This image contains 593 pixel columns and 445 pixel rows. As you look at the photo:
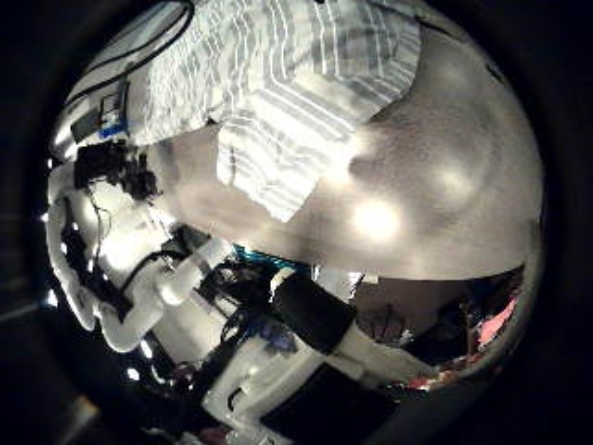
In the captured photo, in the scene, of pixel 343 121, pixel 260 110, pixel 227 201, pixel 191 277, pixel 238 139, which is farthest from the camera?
pixel 191 277

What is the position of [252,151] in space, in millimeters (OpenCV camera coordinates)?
(-55, -95, 181)

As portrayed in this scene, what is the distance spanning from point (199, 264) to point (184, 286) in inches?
3.83

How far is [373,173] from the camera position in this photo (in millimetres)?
144

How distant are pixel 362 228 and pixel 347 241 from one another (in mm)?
33

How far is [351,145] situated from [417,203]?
0.354ft

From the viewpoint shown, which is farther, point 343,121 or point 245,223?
point 245,223

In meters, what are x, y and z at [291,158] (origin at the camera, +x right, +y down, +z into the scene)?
(0.000, -0.072, 0.160)

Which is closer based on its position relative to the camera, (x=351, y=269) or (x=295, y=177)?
(x=295, y=177)

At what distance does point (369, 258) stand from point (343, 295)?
0.471 ft

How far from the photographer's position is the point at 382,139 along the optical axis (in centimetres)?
12.1

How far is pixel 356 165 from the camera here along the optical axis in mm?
148

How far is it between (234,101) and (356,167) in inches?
6.99

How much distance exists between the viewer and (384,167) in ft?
0.442

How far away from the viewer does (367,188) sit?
15.5cm

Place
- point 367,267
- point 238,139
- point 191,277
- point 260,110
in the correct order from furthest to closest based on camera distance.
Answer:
point 191,277, point 367,267, point 238,139, point 260,110

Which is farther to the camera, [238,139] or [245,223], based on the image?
[245,223]

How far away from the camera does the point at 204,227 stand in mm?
391

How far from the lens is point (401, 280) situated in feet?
3.481

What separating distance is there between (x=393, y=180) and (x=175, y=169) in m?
0.504

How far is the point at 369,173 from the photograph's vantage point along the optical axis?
0.146m

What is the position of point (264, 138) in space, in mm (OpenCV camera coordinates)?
(-36, -103, 162)

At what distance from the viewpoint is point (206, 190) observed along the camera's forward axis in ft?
0.962
